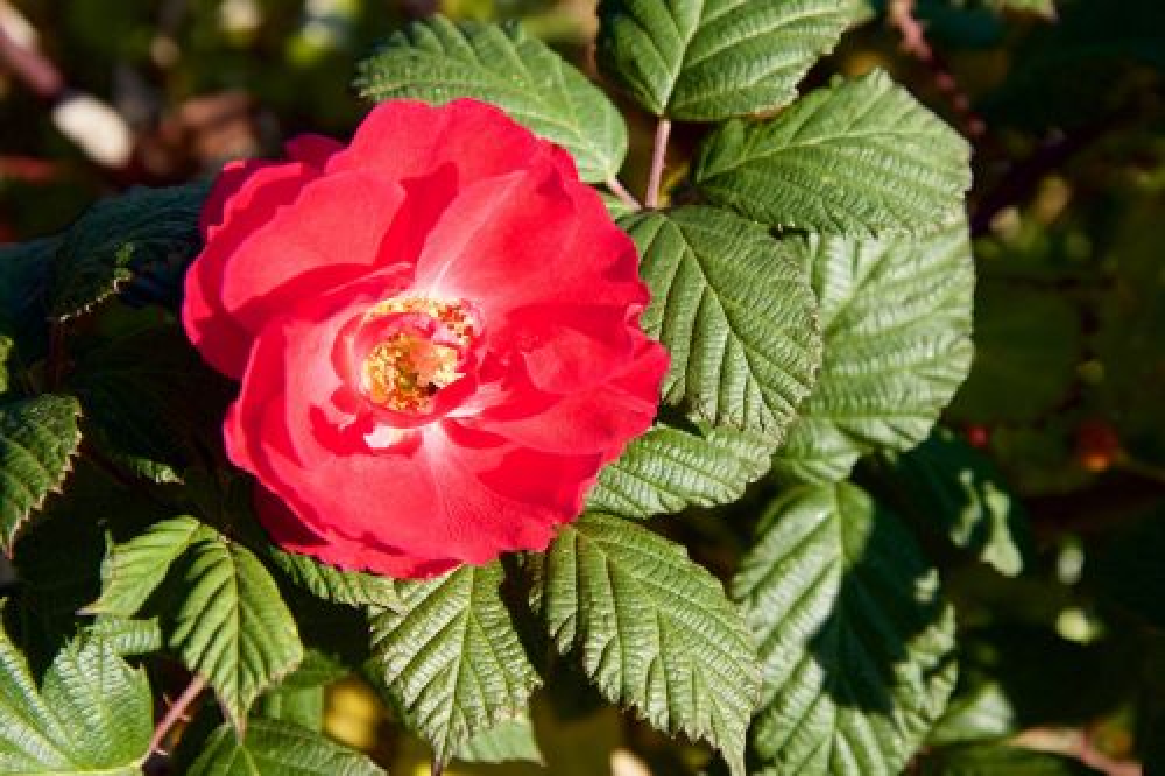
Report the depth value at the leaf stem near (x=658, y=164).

about 414 millimeters

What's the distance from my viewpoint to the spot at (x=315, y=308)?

about 341 millimeters

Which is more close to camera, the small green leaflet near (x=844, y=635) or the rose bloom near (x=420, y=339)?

the rose bloom

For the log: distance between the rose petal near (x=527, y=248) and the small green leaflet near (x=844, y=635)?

about 121 millimeters

